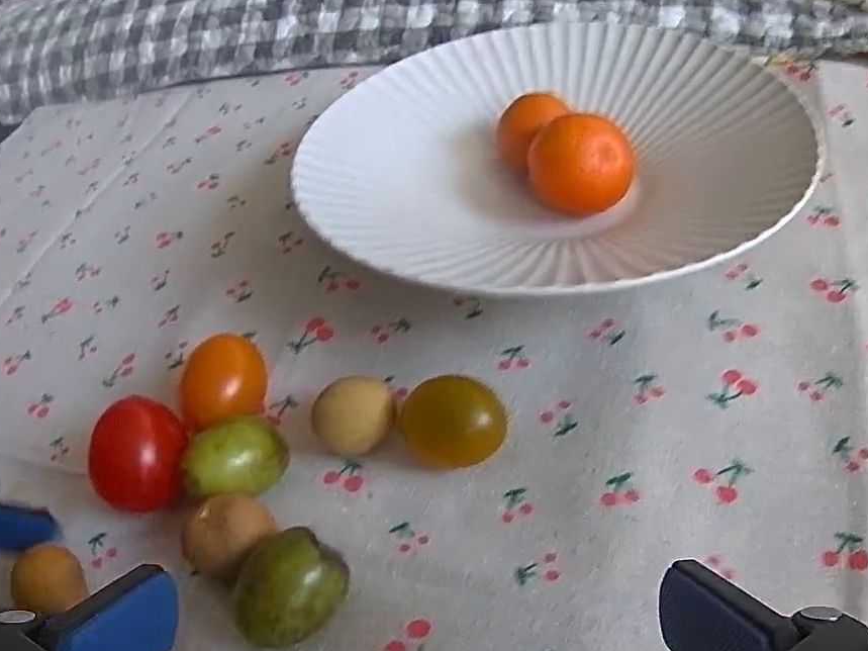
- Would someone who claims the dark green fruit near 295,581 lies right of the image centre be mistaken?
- yes
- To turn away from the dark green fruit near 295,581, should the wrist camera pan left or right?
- right
